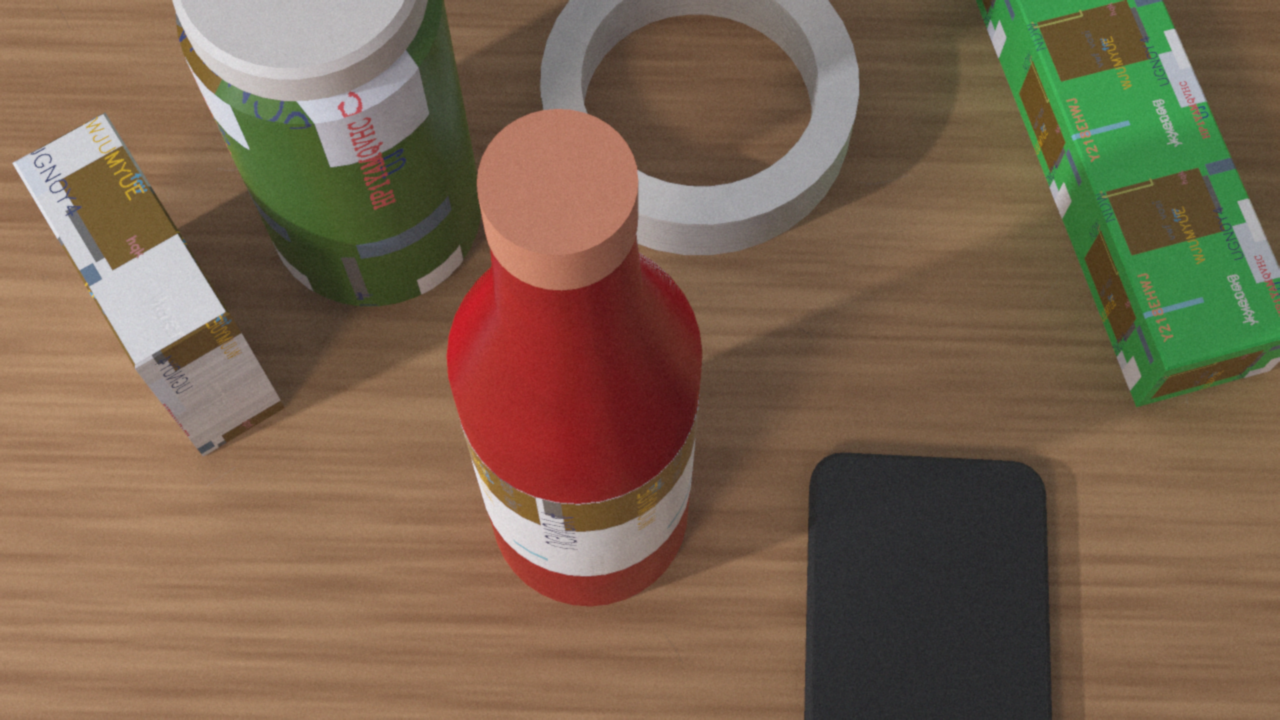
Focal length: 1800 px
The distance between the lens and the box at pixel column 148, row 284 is 0.489 m.
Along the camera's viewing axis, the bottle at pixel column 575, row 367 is 0.382 m out.
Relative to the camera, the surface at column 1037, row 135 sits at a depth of 0.587 m.
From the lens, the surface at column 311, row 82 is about 0.439 m away.
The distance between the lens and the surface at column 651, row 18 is 0.608 m.
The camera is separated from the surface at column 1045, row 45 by 0.567 m.
